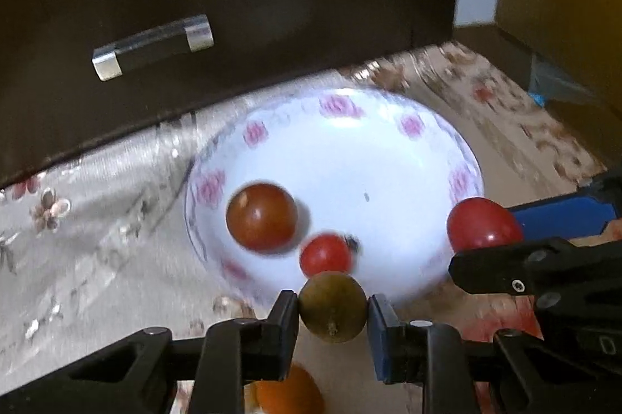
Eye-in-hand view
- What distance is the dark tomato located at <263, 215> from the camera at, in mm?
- 219 millimetres.
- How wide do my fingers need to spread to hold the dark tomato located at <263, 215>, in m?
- 0.039 metres.
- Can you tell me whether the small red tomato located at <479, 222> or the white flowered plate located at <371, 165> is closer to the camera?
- The small red tomato.
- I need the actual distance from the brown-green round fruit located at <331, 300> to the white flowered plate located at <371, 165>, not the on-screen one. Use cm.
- 15.3 centimetres.
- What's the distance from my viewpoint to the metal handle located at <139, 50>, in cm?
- 25.3 centimetres.
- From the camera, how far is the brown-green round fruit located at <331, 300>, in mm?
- 144 millimetres.
